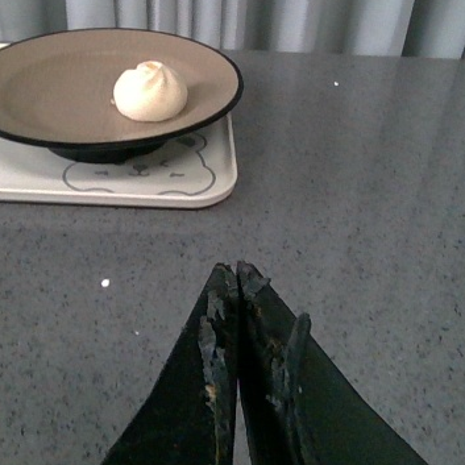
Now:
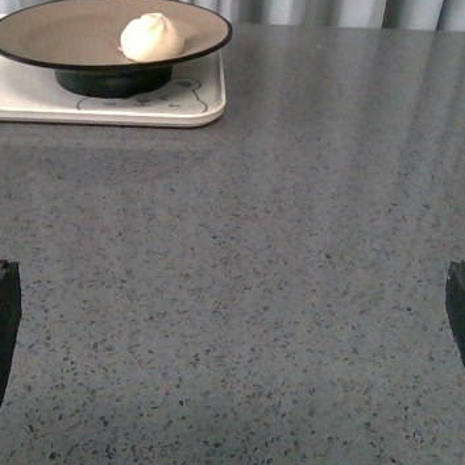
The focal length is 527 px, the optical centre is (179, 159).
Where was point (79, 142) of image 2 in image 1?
[65, 233]
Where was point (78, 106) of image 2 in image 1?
[64, 176]
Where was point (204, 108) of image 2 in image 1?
[212, 179]
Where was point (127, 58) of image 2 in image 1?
[120, 114]
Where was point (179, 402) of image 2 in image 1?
out of view
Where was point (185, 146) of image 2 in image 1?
[191, 238]
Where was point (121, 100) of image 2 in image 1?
[115, 167]
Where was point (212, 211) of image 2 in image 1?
hidden
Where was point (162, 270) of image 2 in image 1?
hidden
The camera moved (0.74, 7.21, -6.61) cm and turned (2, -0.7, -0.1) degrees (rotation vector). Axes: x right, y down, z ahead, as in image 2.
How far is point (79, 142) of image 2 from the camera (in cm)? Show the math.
Same point in image 1: (65, 233)
Lens distortion: small
Corrected for the turn = (65, 233) rotated by (-2, 0.7, 0.1) degrees = (71, 251)
Disparity in y = 251 - 142 = 109 px
Pixels from centre = 251 - 159 = 92 px
Depth = (focal length · move down - pixels from centre · move ahead) / disparity = (527 · 7.21 - 92 · (-6.61)) / 109 = (3799.67 - (-608.12)) / 109 = 4407.79 / 109 = 40.4 cm
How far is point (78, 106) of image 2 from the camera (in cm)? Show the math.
Same point in image 1: (64, 176)
Lens distortion: small
Corrected for the turn = (64, 176) rotated by (-2, 0.7, 0.1) degrees = (70, 194)
Disparity in y = 194 - 106 = 88 px
Pixels from centre = 194 - 159 = 35 px
Depth = (focal length · move down - pixels from centre · move ahead) / disparity = (527 · 7.21 - 35 · (-6.61)) / 88 = (3799.67 - (-231.35)) / 88 = 4031.02 / 88 = 45.8 cm
